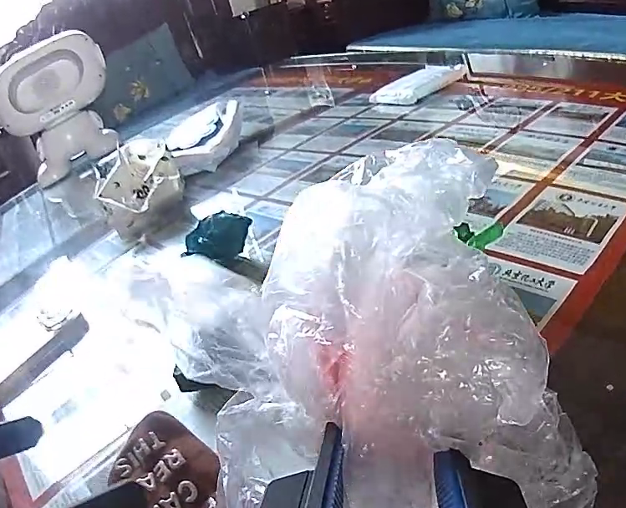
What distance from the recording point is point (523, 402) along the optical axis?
0.103 m

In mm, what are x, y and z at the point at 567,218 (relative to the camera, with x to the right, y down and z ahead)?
(174, -28, 323)

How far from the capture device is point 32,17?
6.373 ft

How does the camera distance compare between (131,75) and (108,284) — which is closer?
(108,284)

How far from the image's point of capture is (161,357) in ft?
1.093

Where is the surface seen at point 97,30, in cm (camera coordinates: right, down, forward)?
(-95.5, -97.7, 194.4)

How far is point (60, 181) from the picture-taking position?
0.993 meters

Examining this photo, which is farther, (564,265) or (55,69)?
(55,69)

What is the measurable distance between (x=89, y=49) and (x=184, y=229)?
70.5 cm

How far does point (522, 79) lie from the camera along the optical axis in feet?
2.097

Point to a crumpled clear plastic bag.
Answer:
(397, 282)

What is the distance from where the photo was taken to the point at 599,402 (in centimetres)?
19.6

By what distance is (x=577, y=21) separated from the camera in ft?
4.358

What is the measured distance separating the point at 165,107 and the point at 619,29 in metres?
1.547

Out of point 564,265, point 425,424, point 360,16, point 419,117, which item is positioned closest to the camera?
point 425,424

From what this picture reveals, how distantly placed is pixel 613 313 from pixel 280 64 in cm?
123.9

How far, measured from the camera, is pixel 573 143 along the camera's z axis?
422 millimetres

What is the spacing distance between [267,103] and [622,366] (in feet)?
2.655
